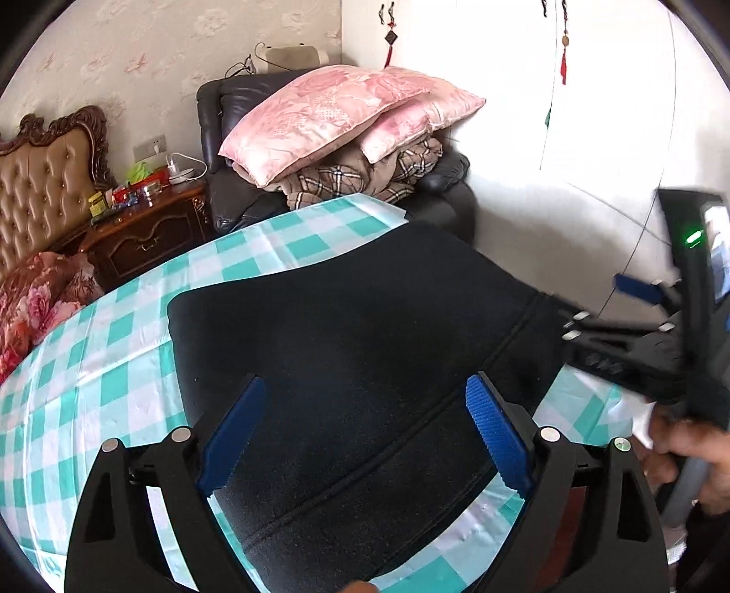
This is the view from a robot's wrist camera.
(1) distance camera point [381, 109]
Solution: 0.651m.
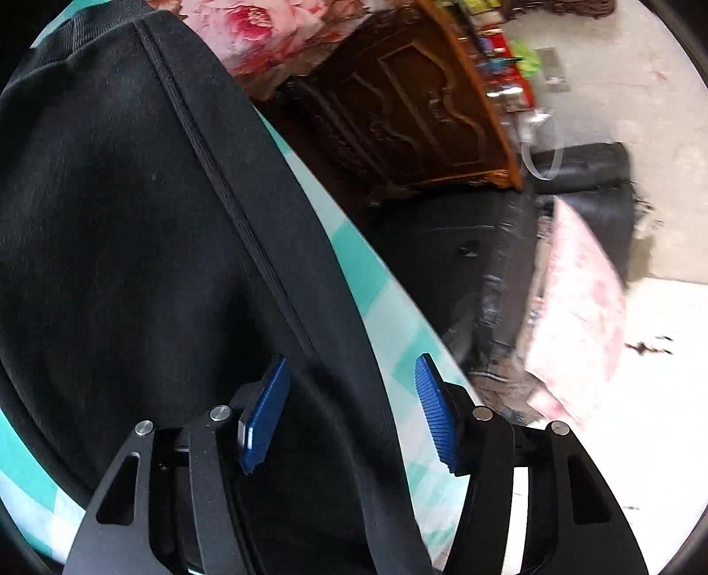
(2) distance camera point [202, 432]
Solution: 0.060m.
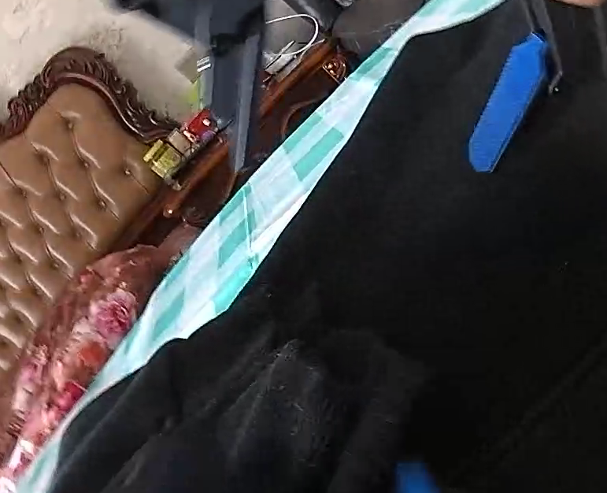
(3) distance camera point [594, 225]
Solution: 0.136m.
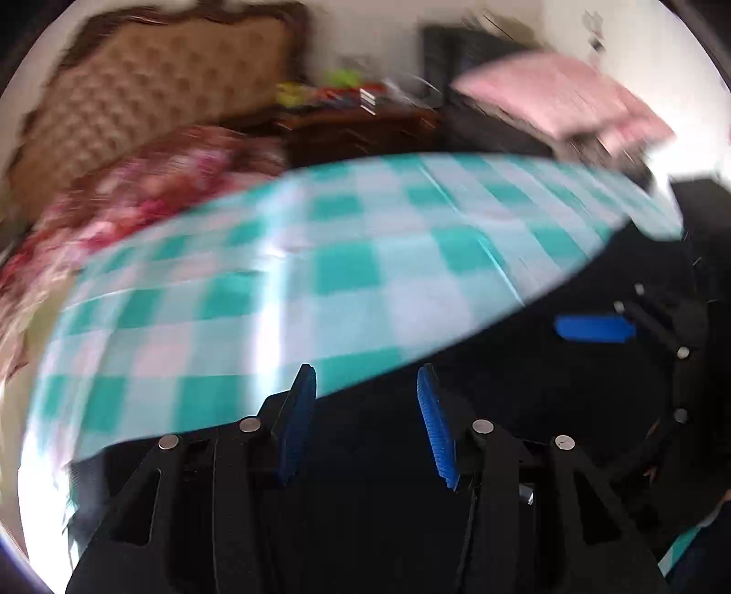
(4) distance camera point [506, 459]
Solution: 0.060m.
